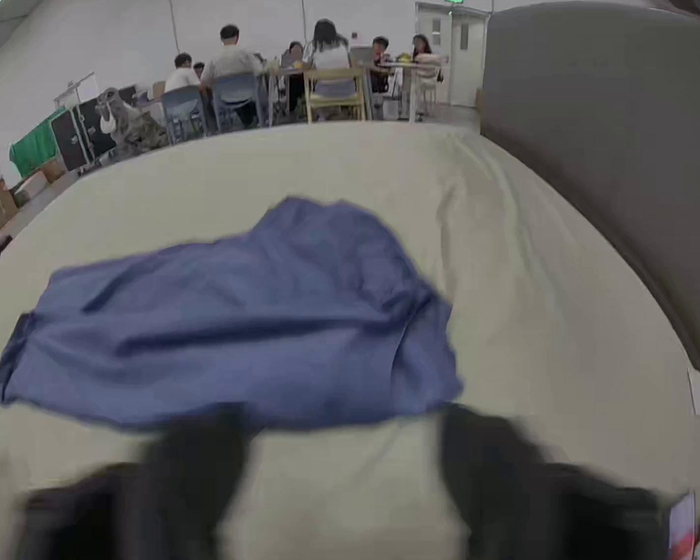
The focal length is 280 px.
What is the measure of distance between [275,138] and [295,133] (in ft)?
0.252

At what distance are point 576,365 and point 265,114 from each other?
3403 mm

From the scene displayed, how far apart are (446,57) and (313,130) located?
5751 millimetres

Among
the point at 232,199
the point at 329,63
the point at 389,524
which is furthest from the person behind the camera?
the point at 329,63

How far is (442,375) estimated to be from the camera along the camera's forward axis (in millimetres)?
218

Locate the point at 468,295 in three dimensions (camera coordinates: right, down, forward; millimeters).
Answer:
(131, 17, 291)

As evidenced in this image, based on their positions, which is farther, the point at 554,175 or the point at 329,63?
the point at 329,63

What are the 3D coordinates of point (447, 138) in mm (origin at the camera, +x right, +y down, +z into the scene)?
(307, -445, 775)

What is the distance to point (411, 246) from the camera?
35.5cm

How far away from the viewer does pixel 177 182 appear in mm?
585

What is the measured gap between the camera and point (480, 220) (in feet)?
1.328

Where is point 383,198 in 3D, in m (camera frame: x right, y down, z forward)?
(0.057, -0.136, 0.453)

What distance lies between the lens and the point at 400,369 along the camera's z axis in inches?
8.87

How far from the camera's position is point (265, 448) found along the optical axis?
0.181 m

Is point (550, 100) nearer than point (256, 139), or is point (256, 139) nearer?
point (550, 100)

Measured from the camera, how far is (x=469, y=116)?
4105 millimetres

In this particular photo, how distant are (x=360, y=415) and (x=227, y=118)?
133.77 inches

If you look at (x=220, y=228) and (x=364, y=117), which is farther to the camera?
(x=364, y=117)

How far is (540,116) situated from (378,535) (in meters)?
0.918

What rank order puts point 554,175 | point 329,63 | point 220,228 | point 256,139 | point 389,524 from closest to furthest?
1. point 389,524
2. point 220,228
3. point 554,175
4. point 256,139
5. point 329,63

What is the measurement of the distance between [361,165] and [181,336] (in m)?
0.493

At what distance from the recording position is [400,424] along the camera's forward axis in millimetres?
195

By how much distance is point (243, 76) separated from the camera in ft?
7.143
